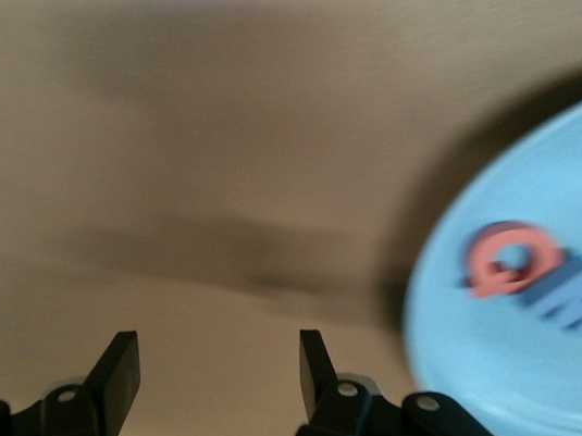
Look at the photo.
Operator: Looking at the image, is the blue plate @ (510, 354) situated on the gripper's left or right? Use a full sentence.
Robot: Compared with the jaws, the blue plate @ (510, 354) is off to the right.
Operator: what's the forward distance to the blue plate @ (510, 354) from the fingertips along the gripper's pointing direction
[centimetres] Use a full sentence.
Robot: Depth-wise, along the approach, the blue plate @ (510, 354) lies in front of the fingers by 2.9 centimetres.
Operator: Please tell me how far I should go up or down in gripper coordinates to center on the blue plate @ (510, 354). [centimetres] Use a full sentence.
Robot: The up/down move of the end effector in its own frame that lines it up with the blue plate @ (510, 354) is 2.0 centimetres down.
